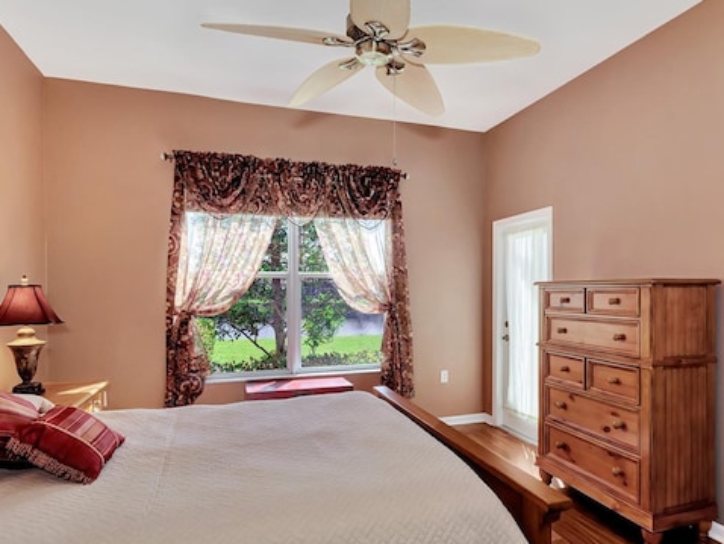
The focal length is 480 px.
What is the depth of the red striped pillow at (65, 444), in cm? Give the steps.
Edge pixels: (19, 425), (98, 477)
True size ~ 30.6 cm
Size in the image = sqrt((98 - 19)**2 + (477 - 425)**2) = 95 px
Distance from the camera = focal length * true size / size in the image = 480 * 30.6 / 95 = 154.6 cm
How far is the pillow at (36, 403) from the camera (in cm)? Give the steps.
Edge pixels: (11, 395), (54, 406)
True size ~ 18.4 cm
Size in the image = sqrt((54 - 11)**2 + (406 - 395)**2) = 44 px
Distance from the camera = focal length * true size / size in the image = 480 * 18.4 / 44 = 200.7 cm
